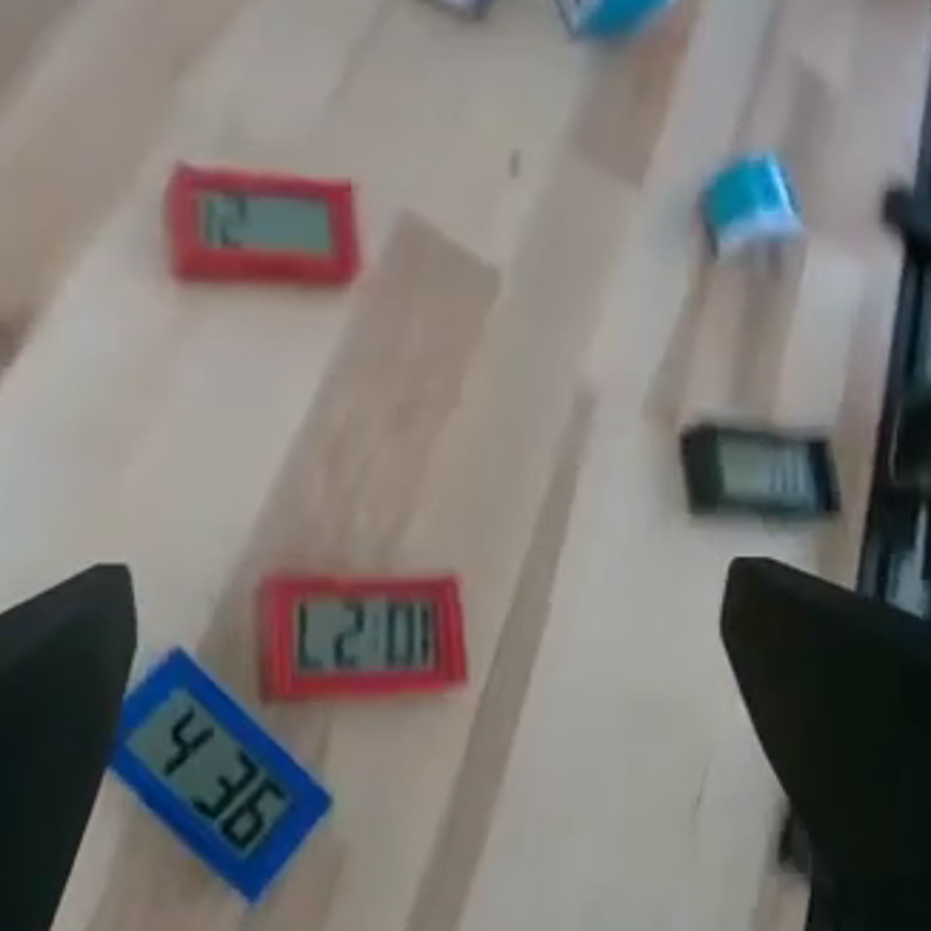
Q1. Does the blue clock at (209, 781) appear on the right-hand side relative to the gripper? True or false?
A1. false

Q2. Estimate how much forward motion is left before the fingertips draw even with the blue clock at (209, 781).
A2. approx. 11.0 centimeters

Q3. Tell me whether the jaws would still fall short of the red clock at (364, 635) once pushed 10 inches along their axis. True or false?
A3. false

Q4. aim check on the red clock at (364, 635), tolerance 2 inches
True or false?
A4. false

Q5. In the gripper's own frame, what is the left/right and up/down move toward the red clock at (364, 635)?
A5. 0.9 centimeters to the left, then 9.7 centimeters down

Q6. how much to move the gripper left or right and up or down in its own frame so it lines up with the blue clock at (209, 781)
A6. 5.1 centimeters to the left, then 11.9 centimeters down

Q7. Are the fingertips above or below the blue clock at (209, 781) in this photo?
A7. above

